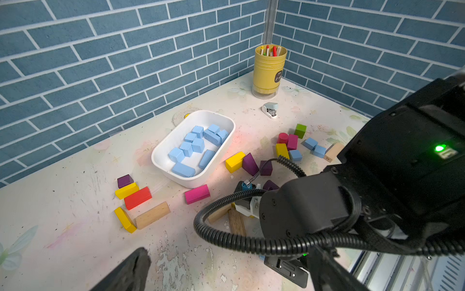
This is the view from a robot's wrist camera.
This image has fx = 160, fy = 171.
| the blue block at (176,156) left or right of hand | Left |
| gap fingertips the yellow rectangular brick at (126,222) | 35.5 centimeters |
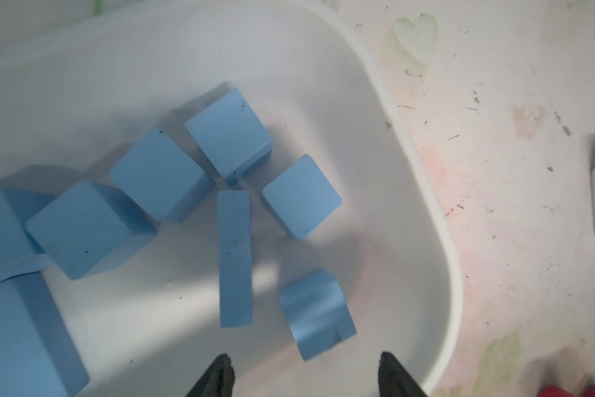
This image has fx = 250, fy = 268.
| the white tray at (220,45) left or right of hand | Left |
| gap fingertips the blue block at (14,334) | 13.3 centimeters |
